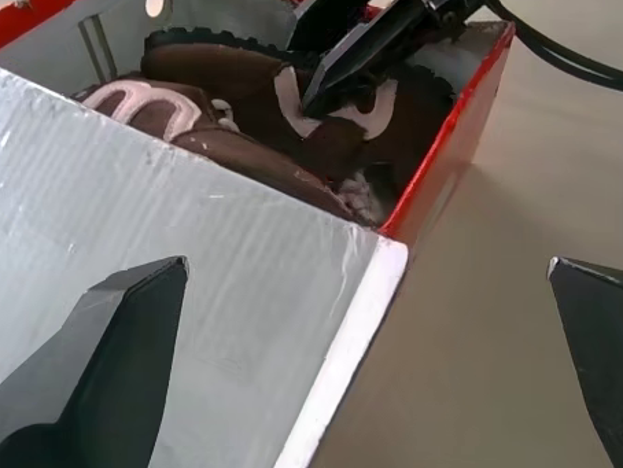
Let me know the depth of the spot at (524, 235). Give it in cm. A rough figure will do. approx. 25 cm
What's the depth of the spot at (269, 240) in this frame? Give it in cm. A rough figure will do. approx. 13 cm
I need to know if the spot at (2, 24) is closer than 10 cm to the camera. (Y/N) N
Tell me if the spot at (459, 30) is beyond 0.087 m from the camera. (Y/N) Y
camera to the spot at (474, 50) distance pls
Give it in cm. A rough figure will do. approx. 23 cm
